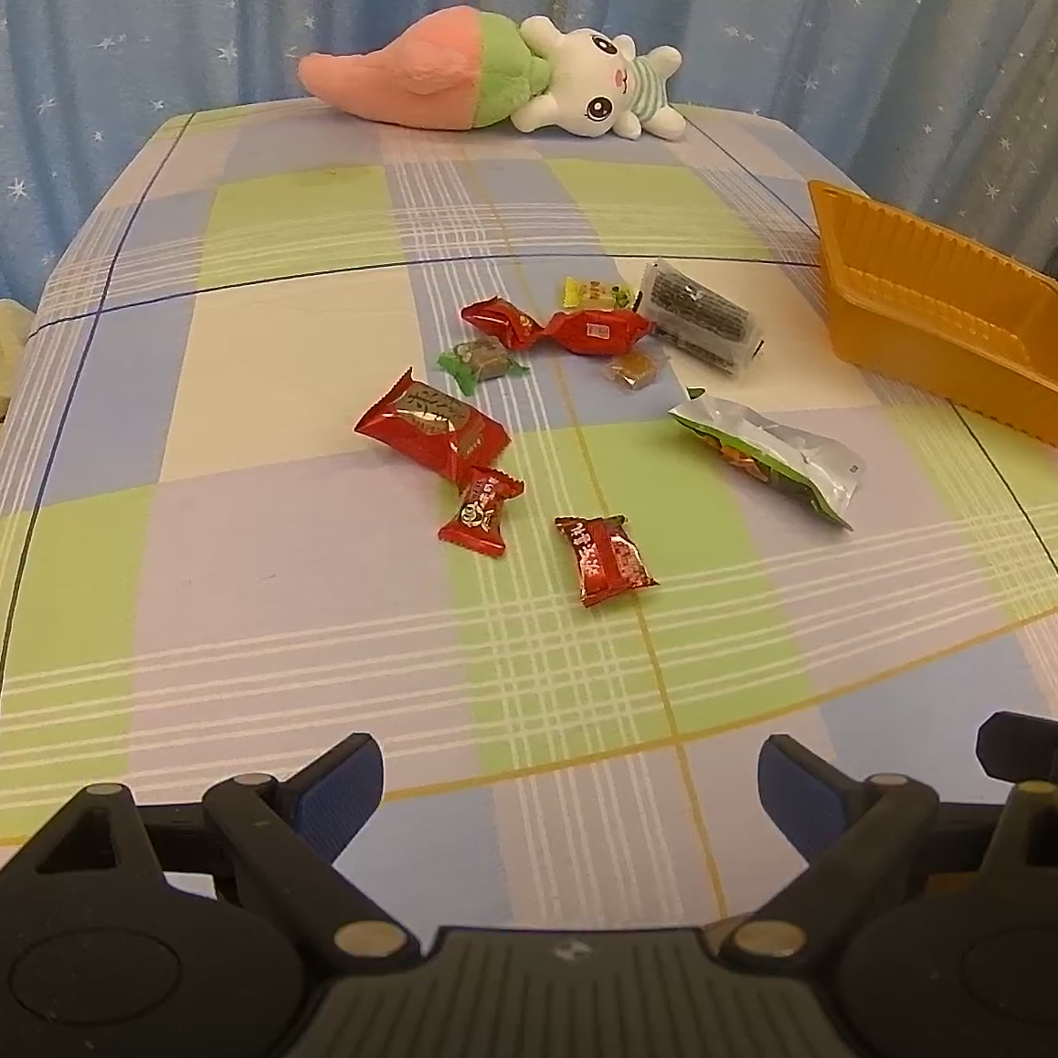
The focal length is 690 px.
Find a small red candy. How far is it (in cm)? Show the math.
Position in the image: (439, 430)
Endpoints: (381, 399), (490, 462)
Size in the image = sqrt((490 - 381)^2 + (462 - 399)^2) = 126 px
True size ≈ 6.1 cm
Depth = focal length * true size / size in the image = 690 * 6.1 / 126 = 33.4 cm
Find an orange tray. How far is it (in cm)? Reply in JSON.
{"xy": [987, 319], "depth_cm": 52.3}
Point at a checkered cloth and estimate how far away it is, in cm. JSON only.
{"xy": [205, 583], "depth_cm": 27.9}
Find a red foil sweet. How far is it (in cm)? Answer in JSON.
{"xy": [611, 566], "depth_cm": 29.9}
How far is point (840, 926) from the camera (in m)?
0.061
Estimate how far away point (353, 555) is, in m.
0.299
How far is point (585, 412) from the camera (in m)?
0.369
